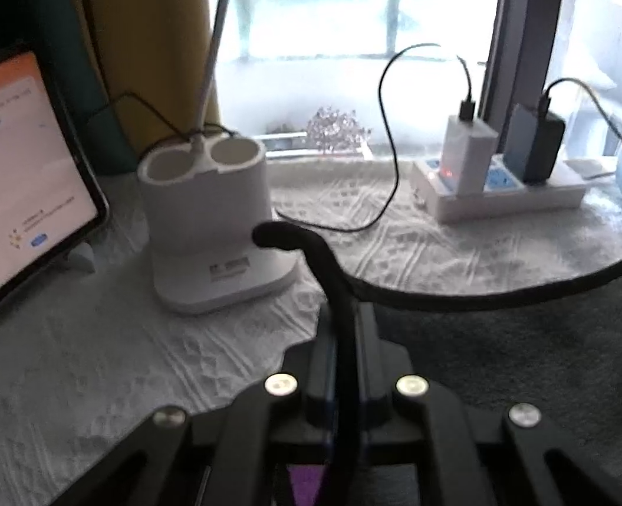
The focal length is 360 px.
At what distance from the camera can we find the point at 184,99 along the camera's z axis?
0.295 m

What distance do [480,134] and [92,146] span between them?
1.111 ft

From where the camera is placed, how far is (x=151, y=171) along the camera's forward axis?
22.4 cm

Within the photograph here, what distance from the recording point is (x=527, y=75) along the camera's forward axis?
38.6 cm

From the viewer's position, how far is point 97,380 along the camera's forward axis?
0.592 feet

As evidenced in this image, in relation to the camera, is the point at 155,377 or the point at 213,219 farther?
the point at 213,219

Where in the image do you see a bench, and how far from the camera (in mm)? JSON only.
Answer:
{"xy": [50, 374], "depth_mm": 178}

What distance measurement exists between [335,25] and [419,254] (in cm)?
29.9

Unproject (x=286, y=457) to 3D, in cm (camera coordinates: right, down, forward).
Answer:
(-0.6, 4.4, 6.9)

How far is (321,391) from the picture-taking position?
77 millimetres

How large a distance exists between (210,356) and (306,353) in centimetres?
12.3

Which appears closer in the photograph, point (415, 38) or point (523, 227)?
point (523, 227)

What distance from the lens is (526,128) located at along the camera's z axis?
27.1cm

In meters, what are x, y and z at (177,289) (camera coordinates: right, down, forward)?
(-0.088, 0.025, 0.225)

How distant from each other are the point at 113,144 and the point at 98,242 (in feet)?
0.332

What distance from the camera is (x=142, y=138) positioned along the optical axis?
1.044ft

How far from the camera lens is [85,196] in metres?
0.252

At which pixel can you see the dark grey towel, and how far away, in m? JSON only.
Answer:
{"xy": [552, 374], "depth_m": 0.121}

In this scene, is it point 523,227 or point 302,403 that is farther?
point 523,227
